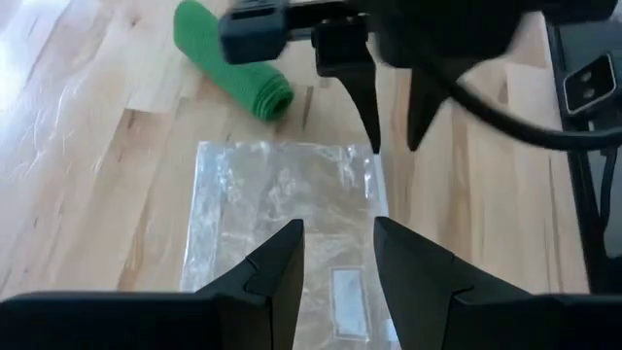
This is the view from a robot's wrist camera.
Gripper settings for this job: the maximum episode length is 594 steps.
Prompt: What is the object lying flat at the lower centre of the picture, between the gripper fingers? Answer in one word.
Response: Bag

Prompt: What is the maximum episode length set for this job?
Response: 594 steps

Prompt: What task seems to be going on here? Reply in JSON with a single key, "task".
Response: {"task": "handling a clear plastic bag with two grippers, possibly to open it or put something in it"}

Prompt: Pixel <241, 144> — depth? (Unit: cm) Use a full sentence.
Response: Pixel <241, 144> lies at roughly 26.9 centimetres from the camera.

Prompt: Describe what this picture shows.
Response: Two dark robot grippers are over a light wooden surface with a clear plastic item and a rolled green cloth on it.

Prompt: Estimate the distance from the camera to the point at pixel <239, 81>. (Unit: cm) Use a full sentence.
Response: The range from the camera to the point at pixel <239, 81> is 25.4 centimetres.

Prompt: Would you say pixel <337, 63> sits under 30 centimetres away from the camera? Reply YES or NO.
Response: YES

